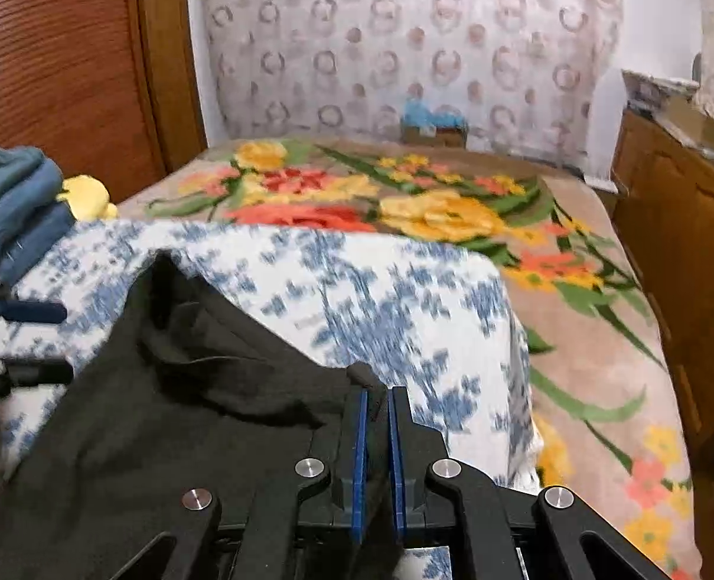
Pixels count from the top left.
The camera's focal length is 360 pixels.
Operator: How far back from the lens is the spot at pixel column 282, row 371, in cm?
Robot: 17.5
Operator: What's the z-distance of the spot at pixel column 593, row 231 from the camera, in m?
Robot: 0.817
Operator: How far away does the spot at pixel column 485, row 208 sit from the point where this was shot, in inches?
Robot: 35.4
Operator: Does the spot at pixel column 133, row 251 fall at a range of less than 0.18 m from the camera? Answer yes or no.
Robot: No
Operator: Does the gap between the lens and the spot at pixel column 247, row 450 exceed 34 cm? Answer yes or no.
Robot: No
